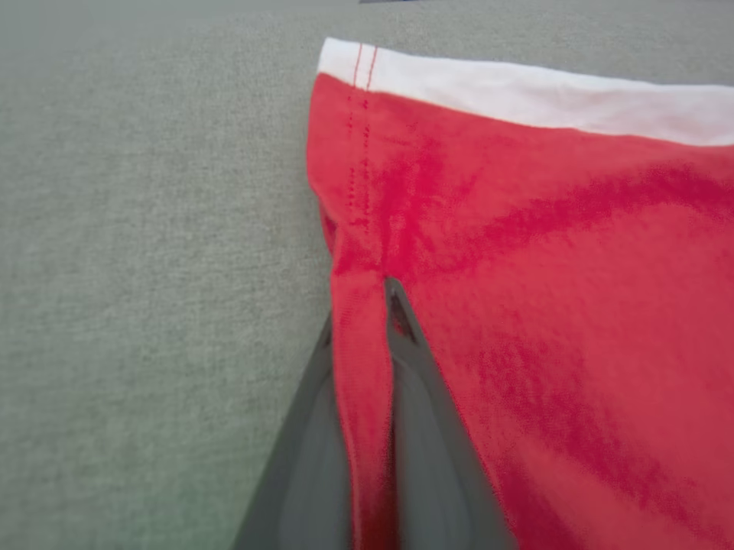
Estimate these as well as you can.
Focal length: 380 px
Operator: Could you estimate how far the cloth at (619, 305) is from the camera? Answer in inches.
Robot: Approx. 3.8 inches
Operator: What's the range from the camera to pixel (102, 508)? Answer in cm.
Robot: Approx. 8.2 centimetres
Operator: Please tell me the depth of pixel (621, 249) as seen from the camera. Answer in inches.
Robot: Approx. 4.2 inches
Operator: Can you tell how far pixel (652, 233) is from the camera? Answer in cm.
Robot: Approx. 10.7 centimetres
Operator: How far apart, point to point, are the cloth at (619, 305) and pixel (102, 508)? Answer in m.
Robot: Approx. 0.133 metres
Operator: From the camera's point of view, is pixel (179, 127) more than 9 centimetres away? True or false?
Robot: True
